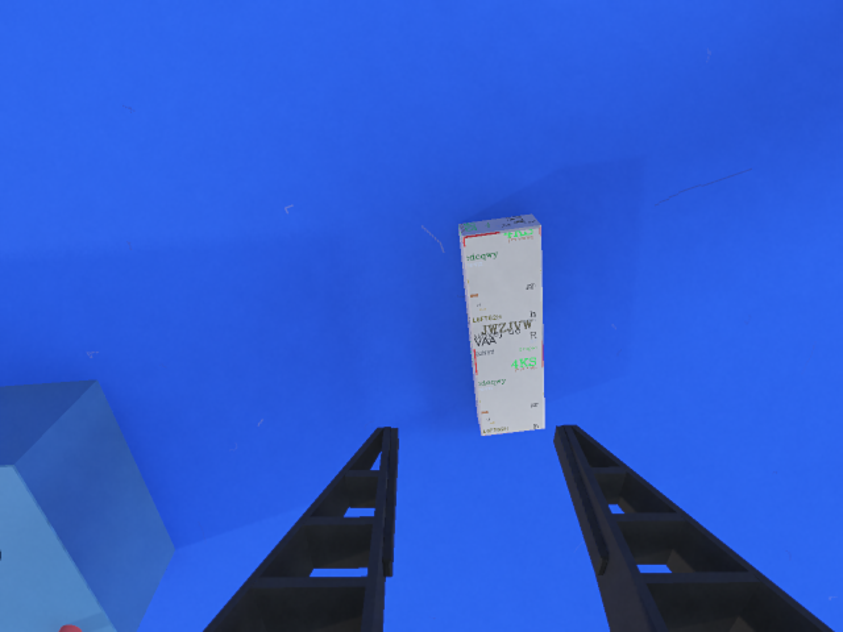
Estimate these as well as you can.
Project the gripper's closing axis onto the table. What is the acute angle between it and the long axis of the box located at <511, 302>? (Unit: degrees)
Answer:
83
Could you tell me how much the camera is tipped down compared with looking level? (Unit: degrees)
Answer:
62
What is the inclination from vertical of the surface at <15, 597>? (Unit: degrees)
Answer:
90
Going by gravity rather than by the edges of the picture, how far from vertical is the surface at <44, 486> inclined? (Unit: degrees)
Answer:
0
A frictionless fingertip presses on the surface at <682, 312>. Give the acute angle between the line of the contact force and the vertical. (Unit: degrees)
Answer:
0
